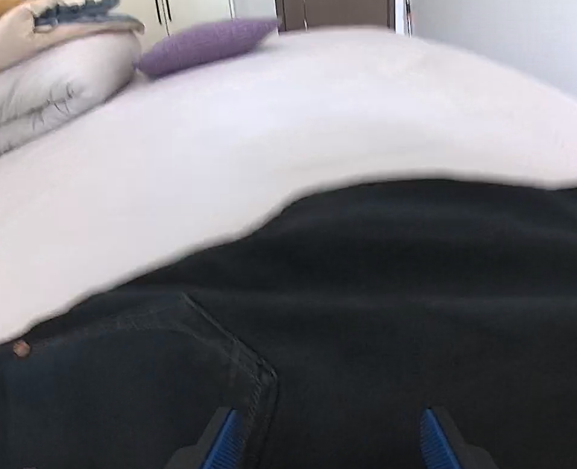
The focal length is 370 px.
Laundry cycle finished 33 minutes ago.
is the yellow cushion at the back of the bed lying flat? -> The cushion at the back is purple, not yellow, and it's lying flat.
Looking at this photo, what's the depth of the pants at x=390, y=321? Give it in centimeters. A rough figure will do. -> 15 cm
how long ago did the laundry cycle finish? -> 33 minutes ago
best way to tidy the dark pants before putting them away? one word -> Fold
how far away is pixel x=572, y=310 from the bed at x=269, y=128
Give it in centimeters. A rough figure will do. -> 34 cm
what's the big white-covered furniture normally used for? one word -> Sleeping
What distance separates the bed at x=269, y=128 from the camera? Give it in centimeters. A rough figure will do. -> 40 cm
